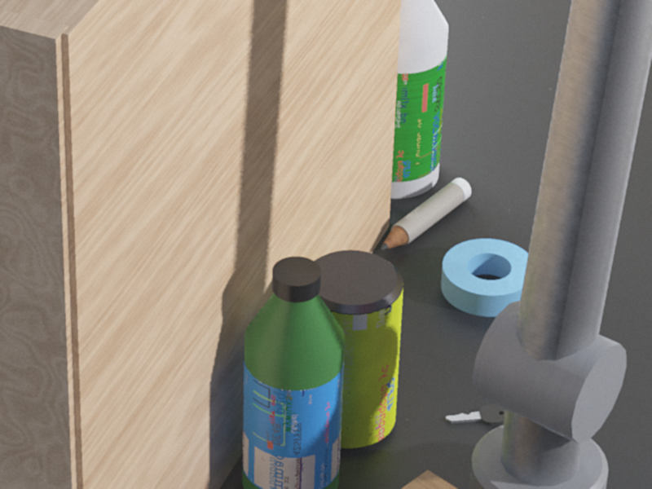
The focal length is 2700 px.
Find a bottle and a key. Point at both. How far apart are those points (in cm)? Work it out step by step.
Bottle: pixel (292, 385), depth ≈ 167.0 cm
Key: pixel (482, 416), depth ≈ 181.2 cm
Gap in the image plane ≈ 12.9 cm
Depth gap = 181.2 − 167.0 = 14.2 cm
Distance = √(gap in the image plane² + depth gap²) = √(12.9² + 14.2²) = 19.2 cm
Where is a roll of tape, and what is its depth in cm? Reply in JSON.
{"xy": [482, 262], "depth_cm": 193.5}
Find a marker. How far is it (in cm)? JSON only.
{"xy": [428, 213], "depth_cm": 197.3}
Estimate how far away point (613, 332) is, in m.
1.893
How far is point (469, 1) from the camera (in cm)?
223.9
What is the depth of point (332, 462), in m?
1.728
